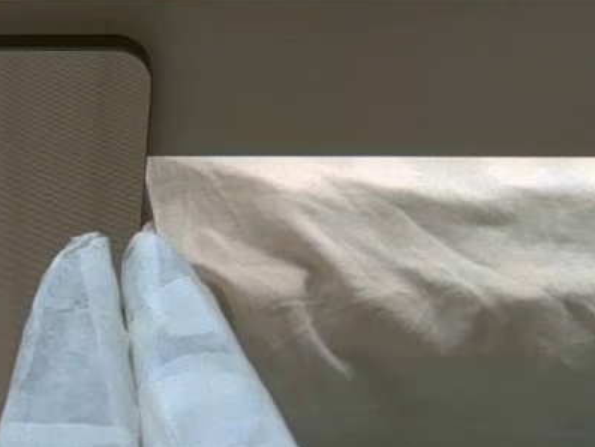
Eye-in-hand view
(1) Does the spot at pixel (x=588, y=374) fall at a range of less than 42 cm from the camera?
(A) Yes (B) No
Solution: (B) No
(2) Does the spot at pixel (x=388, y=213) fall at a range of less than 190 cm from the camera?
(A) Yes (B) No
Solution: (A) Yes
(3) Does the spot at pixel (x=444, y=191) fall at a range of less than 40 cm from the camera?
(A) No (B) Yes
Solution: (A) No
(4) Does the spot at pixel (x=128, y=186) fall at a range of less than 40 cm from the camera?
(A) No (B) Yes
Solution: (A) No
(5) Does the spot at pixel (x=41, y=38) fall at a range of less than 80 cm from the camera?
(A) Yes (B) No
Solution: (A) Yes
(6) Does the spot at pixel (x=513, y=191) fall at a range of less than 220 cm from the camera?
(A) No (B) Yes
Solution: (B) Yes
